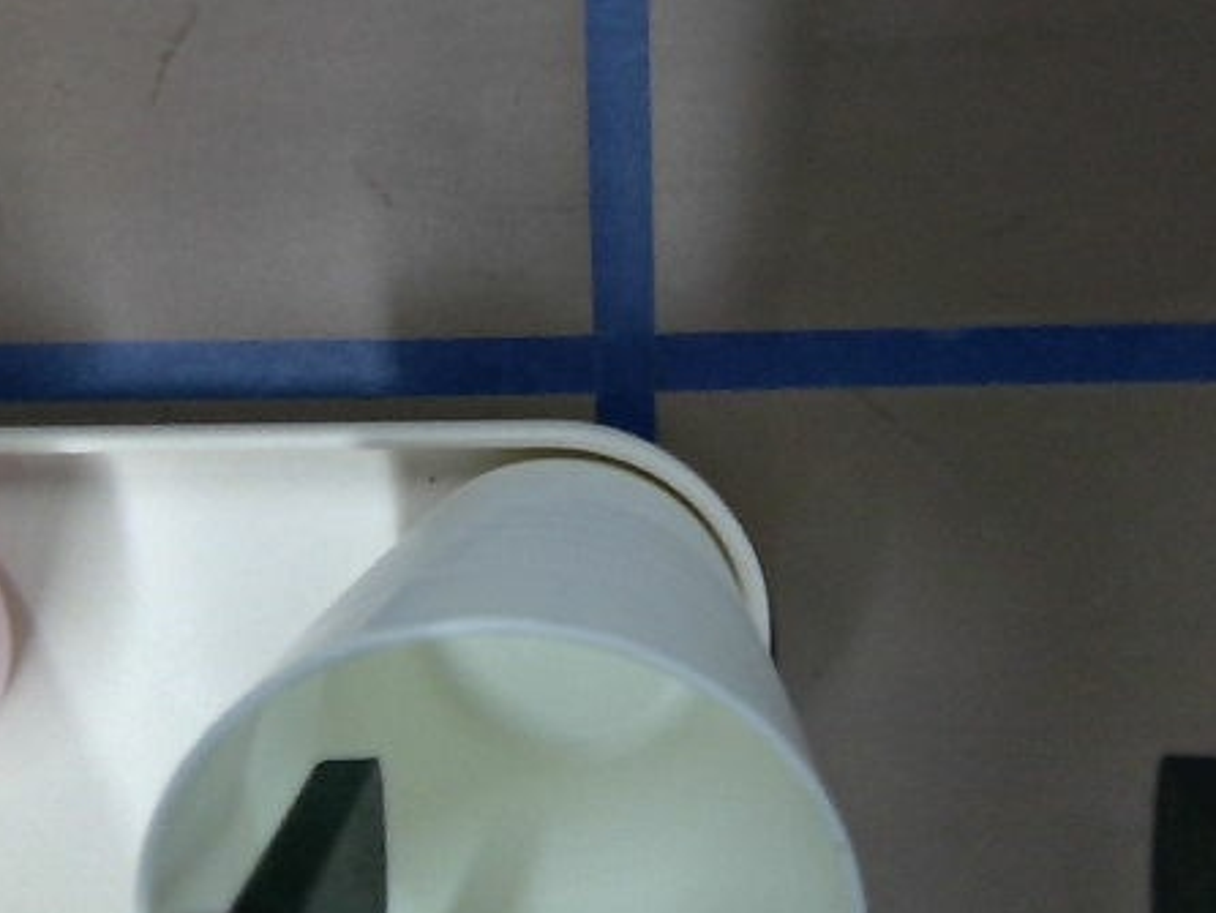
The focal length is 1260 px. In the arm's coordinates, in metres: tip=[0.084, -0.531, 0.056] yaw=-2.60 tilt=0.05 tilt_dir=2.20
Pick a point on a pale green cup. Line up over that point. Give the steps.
Pale green cup: pixel (541, 764)
Going straight down, the gripper lands at: (760, 636)
Offset right in the image ≈ -0.038 m
Offset up in the image ≈ -0.026 m
Image right, in the arm's axes = (cos(yaw), sin(yaw)) = (cos(-2.60), sin(-2.60)) = (-0.857, -0.516)
Image up, in the arm's axes = (-sin(yaw), cos(yaw)) = (0.516, -0.857)
Move = offset right × image right + offset up × image up = -0.038 × (-0.857, -0.516) + (-0.026) × (0.516, -0.857) = (0.019, 0.042) m
New position = tip + move = (0.084, -0.531) + (0.019, 0.042) = (0.103, -0.489) m
Length of the move = √(0.019² + 0.042²) = 0.046 m
Lined up to begin with (within 0.02 m)? 0.046 ≥ 0.02, so no
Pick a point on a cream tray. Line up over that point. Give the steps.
Cream tray: pixel (214, 491)
Going straight down, the gripper lands at: (760, 636)
Offset right in the image ≈ -0.089 m
Offset up in the image ≈ 0.024 m
Image right, in the arm's axes = (cos(yaw), sin(yaw)) = (cos(-2.60), sin(-2.60)) = (-0.857, -0.516)
Image up, in the arm's axes = (-sin(yaw), cos(yaw)) = (0.516, -0.857)
Move = offset right × image right + offset up × image up = -0.089 × (-0.857, -0.516) + 0.024 × (0.516, -0.857) = (0.089, 0.025) m
New position = tip + move = (0.084, -0.531) + (0.089, 0.025) = (0.173, -0.506) m
Length of the move = √(0.089² + 0.025²) = 0.092 m
Lined up to begin with (within 0.02 m)? 0.092 ≥ 0.02, so no
